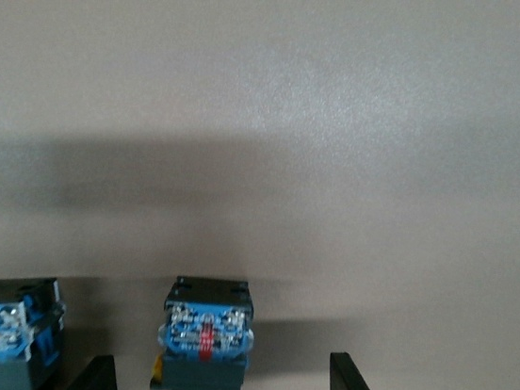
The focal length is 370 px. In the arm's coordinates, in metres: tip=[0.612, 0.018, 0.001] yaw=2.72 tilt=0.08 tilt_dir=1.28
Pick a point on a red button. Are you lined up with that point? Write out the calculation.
Red button: pixel (205, 330)
Going straight down, the gripper lands at: (223, 360)
Gap right in the picture ≈ -0.005 m
Gap up in the picture ≈ 0.023 m
Picture right, in the arm's axes = (cos(yaw), sin(yaw)) = (cos(2.72), sin(2.72)) = (-0.912, 0.409)
Picture up, in the arm's axes = (-sin(yaw), cos(yaw)) = (-0.409, -0.912)
Move = gap right * picture right + gap up * picture up = -0.005 * (-0.912, 0.409) + 0.023 * (-0.409, -0.912) = (-0.005, -0.023) m
Goal = tip + move = (0.612, 0.018) + (-0.005, -0.023) = (0.607, -0.005) m
Distance to move = sqrt((-0.005)^2 + (-0.023)^2) = 0.024 m
Lined up (within 0.02 m)? 0.024 >= 0.02, so no
